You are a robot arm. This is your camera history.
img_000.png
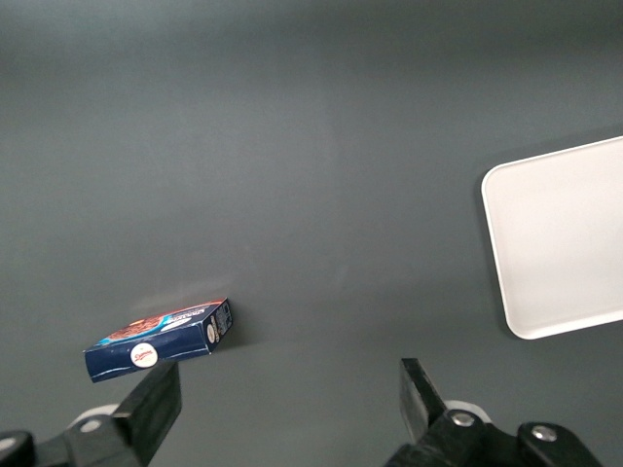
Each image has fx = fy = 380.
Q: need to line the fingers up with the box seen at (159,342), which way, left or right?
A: Left
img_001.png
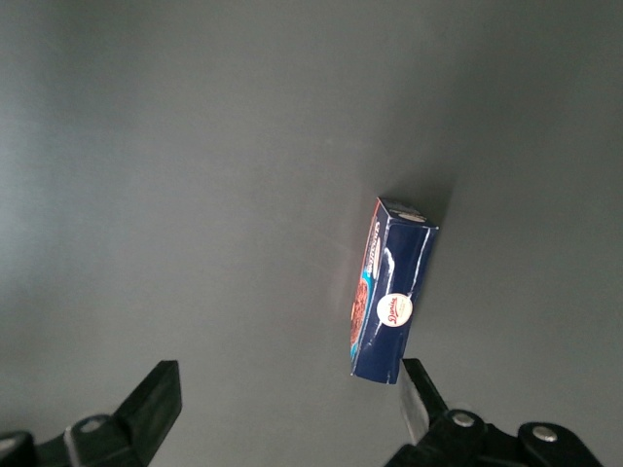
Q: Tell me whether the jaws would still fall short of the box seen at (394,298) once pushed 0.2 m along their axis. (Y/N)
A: N
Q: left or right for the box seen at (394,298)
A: Right
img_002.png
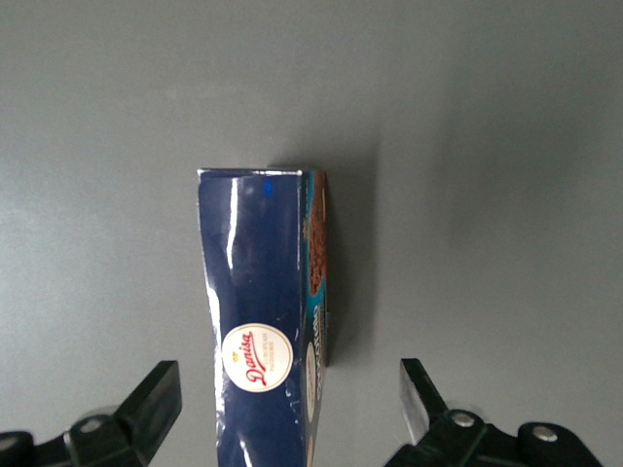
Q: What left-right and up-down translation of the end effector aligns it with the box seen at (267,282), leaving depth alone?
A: Left by 0.005 m, up by 0.040 m
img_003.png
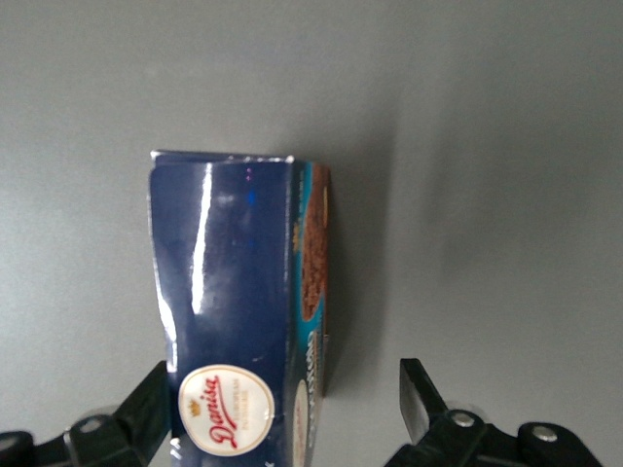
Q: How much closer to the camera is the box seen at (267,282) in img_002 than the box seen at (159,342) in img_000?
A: 0.306 m
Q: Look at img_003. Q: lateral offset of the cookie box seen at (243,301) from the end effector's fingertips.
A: Left by 0.008 m
